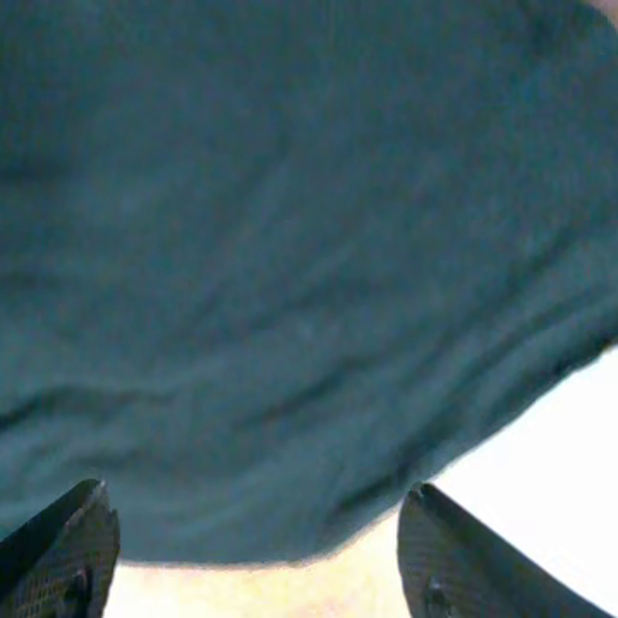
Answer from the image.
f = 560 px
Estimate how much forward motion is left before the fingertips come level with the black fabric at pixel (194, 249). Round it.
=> 0.17 m.
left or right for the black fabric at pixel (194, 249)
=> Left.
